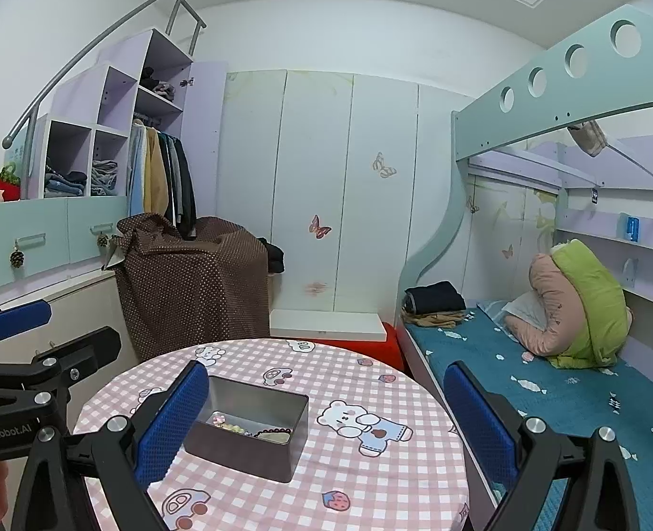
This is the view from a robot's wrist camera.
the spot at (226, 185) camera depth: 1.62 metres.
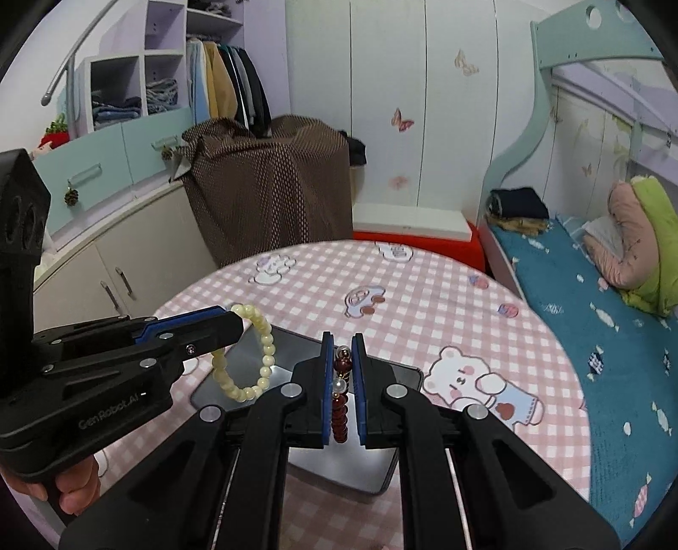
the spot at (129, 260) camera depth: 0.63 metres.
